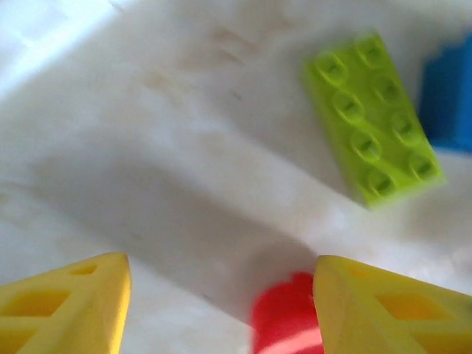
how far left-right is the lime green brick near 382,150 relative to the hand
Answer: 6.1 centimeters to the right
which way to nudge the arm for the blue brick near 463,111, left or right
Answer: right
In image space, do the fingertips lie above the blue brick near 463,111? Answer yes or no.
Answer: no
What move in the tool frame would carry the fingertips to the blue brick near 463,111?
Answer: 8.4 centimeters to the right / 3.0 centimeters up / 4.4 centimeters forward
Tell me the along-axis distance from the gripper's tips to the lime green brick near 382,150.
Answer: 4.8 centimeters
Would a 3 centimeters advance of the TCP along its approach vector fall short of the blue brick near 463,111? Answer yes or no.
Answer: yes
